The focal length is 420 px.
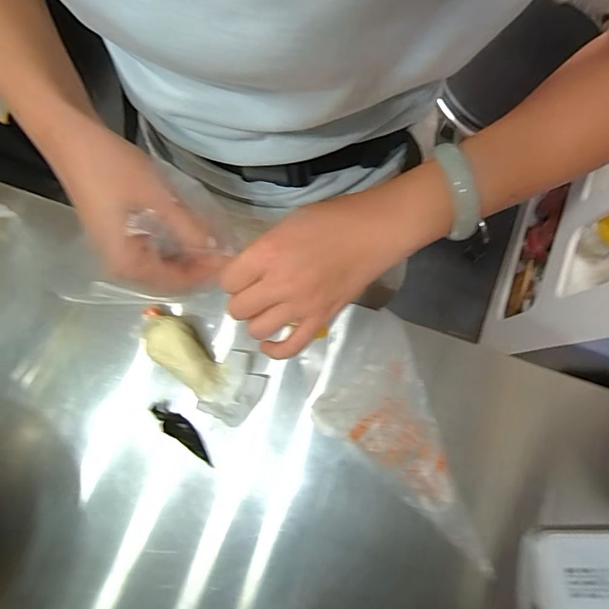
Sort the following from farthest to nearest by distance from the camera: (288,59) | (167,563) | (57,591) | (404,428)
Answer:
(167,563) > (57,591) > (404,428) > (288,59)

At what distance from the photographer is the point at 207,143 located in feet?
1.040

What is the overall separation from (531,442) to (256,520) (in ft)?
3.527

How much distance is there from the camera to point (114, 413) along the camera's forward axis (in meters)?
1.589

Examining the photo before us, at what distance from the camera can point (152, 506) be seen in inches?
64.85

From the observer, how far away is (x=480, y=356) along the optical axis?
47.38 inches

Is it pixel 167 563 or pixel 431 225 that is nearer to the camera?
pixel 431 225

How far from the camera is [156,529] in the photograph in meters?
1.813

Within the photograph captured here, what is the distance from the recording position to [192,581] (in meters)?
1.449

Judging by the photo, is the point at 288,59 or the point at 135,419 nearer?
the point at 288,59

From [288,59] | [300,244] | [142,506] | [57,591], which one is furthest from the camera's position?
[142,506]

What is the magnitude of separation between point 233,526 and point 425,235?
1619 mm

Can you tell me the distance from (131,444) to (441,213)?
1651mm

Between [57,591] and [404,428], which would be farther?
[57,591]

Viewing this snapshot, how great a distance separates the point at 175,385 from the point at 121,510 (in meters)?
0.486

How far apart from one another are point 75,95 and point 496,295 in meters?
1.253

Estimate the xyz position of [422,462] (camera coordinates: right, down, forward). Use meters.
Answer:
(0.126, 0.168, 0.451)

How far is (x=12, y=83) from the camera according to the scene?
242 millimetres

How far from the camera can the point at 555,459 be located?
2.949 feet

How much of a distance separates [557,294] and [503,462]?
41.0 cm

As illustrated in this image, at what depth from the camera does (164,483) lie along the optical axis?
1.709 metres

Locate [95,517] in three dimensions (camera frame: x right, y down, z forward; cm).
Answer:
(-73.2, 74.9, 149.2)

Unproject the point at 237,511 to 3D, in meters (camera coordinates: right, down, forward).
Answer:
(-0.255, 0.787, 1.618)
